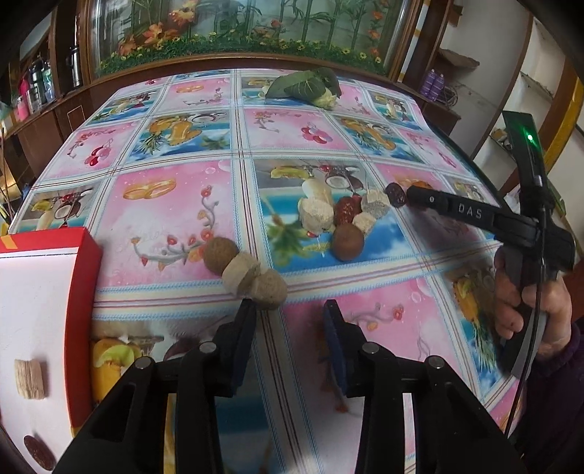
| camera depth of the spot at (x=225, y=115) | 0.270 m. |
| the spot at (x=322, y=353) depth | 0.119 m. |
| farther item, the spot at (x=115, y=323) vs the spot at (x=390, y=277) | The spot at (x=390, y=277). |
| the spot at (x=242, y=214) distance from viewpoint | 0.169 m. |
| the spot at (x=143, y=341) camera depth | 0.103 m. |
| the spot at (x=216, y=317) distance from lens | 0.122 m. |
| the spot at (x=216, y=317) to the spot at (x=242, y=214) straight line | 0.081 m. |
| true distance the spot at (x=390, y=277) to the spot at (x=322, y=353) | 0.079 m. |
